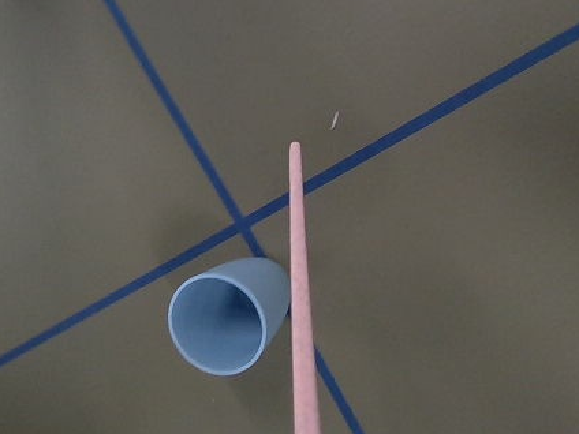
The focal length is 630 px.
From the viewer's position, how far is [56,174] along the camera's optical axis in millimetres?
612

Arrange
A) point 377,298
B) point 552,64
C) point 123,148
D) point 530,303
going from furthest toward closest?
1. point 123,148
2. point 377,298
3. point 530,303
4. point 552,64

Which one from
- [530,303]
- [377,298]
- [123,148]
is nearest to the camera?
[530,303]

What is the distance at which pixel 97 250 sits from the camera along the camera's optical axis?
0.613 meters

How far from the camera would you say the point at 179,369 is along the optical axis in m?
0.608

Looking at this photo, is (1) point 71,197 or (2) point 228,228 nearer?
(2) point 228,228

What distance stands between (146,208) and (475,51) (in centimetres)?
31.6

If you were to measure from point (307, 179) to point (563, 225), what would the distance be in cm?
20.0

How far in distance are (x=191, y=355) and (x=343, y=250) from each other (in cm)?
15.4

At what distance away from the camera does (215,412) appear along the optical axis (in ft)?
1.981

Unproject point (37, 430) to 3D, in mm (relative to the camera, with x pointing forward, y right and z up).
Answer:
(677, -275, -233)

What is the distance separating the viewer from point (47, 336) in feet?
2.135

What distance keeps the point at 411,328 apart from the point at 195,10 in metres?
0.326

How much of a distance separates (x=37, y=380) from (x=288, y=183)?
359 mm

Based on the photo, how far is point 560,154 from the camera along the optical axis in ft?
1.556

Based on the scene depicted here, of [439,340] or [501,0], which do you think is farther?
[439,340]

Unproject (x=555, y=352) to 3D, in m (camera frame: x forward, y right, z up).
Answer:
(0.500, 0.206, -0.105)

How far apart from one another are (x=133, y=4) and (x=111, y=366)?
1.153ft

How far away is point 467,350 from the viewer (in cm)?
52.0

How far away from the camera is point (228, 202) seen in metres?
0.561

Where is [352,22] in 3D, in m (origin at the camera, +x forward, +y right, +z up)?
(0.502, 0.050, 0.154)

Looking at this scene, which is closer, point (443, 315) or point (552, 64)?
point (552, 64)

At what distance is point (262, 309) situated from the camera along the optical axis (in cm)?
45.6
